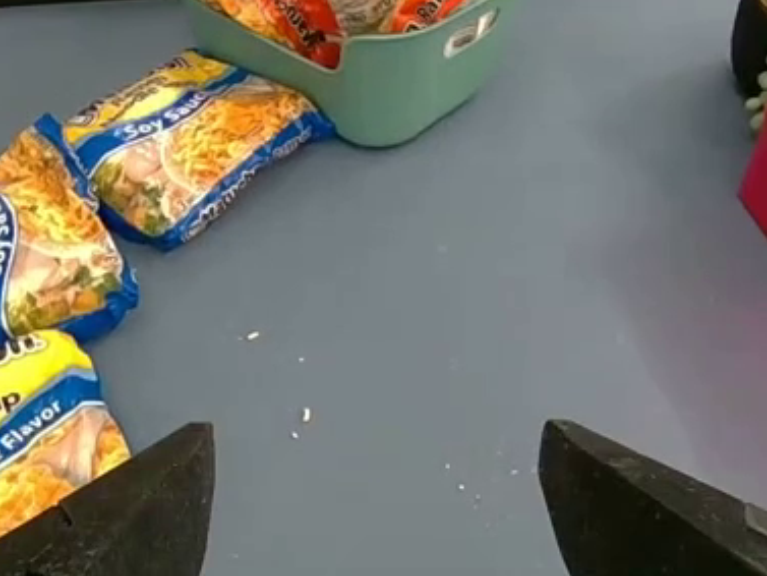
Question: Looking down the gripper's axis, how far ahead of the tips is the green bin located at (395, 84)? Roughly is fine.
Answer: about 28 cm

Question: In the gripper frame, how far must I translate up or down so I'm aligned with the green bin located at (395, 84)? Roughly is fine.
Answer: 6 cm up

